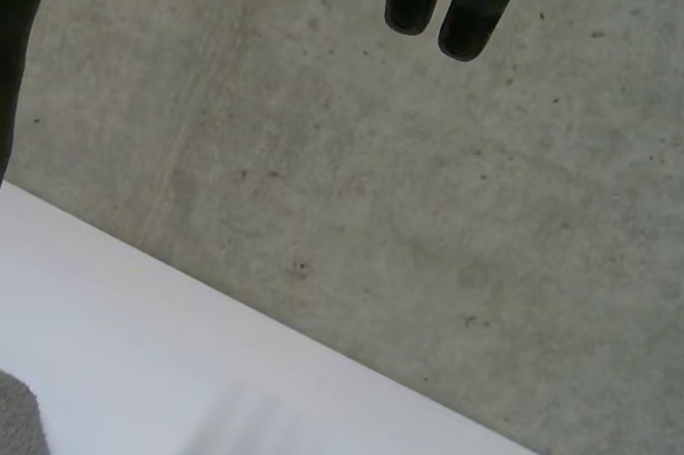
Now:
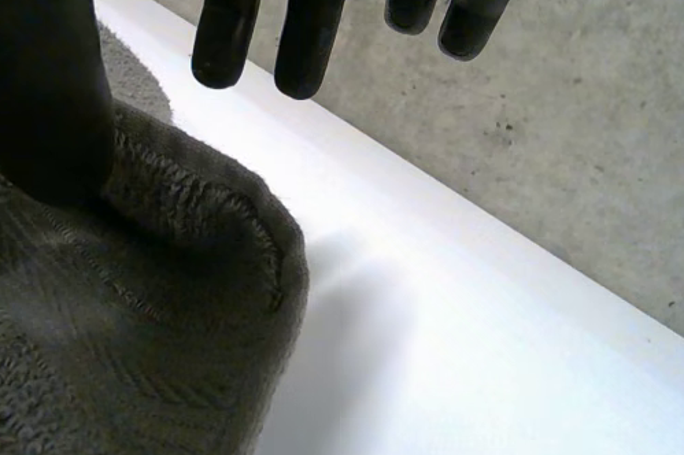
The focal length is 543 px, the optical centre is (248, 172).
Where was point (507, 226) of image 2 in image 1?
[313, 341]
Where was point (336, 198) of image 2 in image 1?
[174, 370]
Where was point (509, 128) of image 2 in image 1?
[302, 266]
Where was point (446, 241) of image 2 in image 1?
[262, 379]
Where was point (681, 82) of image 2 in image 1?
[403, 226]
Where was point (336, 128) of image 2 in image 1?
[174, 284]
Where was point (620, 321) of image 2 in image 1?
[391, 405]
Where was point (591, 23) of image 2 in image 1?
[342, 189]
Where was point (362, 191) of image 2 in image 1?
[195, 352]
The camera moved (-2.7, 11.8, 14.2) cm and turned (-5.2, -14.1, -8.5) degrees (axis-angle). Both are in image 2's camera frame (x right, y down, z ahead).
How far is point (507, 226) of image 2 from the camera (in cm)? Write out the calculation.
In image 1: (313, 341)
Lens distortion: small
Corrected for the turn = (313, 341) rotated by (5.2, 14.1, 8.5) degrees = (428, 314)
Disparity in y = 314 − 226 = 88 px
Pixels from centre = 314 − 172 = 142 px
Depth = (focal length × move down − pixels from centre × move ahead) ÷ disparity = (543 × 11.8 − 142 × 14.2) ÷ 88 = (6407.4 − 2016.4) ÷ 88 = 4391 ÷ 88 = 49.9 cm
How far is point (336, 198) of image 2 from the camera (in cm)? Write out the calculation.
In image 1: (174, 370)
Lens distortion: small
Corrected for the turn = (174, 370) rotated by (5.2, 14.1, 8.5) degrees = (284, 312)
Disparity in y = 312 − 198 = 114 px
Pixels from centre = 312 − 172 = 140 px
Depth = (focal length × move down − pixels from centre × move ahead) ÷ disparity = (543 × 11.8 − 140 × 14.2) ÷ 114 = (6407.4 − 1988) ÷ 114 = 4419.4 ÷ 114 = 38.8 cm
